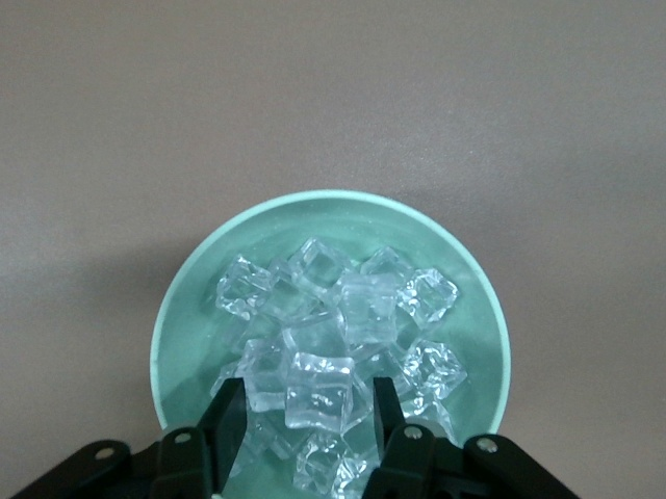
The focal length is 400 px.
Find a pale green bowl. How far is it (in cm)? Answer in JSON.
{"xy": [361, 222], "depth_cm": 16.5}
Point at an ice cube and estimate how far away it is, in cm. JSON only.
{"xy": [429, 295], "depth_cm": 16.8}
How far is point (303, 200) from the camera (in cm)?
15.0
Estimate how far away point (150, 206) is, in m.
0.197
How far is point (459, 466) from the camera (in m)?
0.106
